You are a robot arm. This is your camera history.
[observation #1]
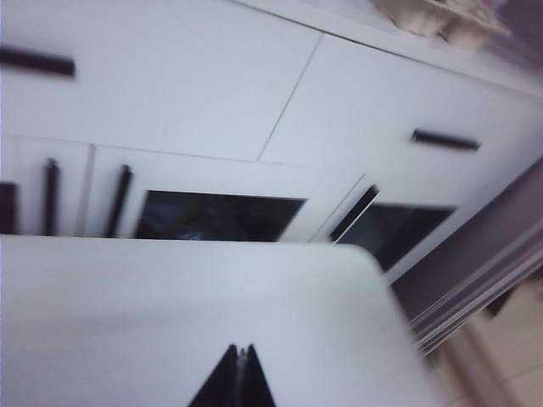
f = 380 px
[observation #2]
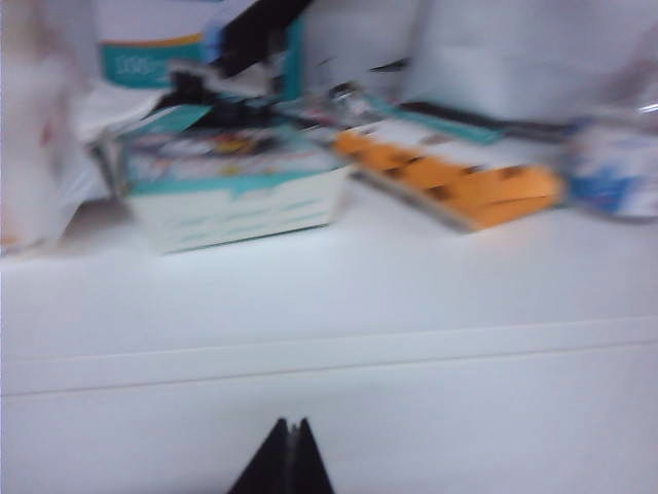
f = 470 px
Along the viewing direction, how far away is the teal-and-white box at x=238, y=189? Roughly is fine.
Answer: 23 centimeters.
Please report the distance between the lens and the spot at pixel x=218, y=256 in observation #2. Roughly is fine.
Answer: 23 centimeters.
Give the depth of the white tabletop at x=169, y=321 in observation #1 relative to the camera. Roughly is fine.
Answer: 45 centimeters.
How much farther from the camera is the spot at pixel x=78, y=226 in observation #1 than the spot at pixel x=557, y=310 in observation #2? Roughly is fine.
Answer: 30 centimeters.
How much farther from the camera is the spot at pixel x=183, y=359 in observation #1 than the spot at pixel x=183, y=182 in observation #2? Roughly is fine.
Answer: 21 centimeters.
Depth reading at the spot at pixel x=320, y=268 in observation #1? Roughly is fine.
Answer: 61 centimeters.
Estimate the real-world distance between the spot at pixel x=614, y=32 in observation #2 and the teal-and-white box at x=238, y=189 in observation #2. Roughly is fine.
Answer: 36 centimeters.
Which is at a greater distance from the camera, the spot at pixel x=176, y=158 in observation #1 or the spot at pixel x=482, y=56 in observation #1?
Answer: The spot at pixel x=482, y=56 in observation #1.
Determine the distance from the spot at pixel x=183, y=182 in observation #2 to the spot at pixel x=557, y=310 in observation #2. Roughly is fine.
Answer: 18 centimeters.
